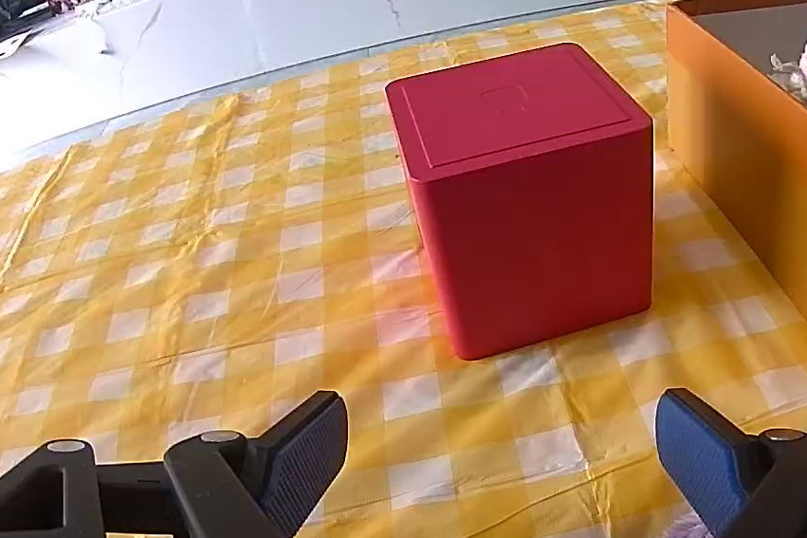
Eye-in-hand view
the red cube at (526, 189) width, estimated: 4.6 inches
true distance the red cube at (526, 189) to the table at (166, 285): 11.6 inches
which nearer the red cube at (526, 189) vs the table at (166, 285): the red cube
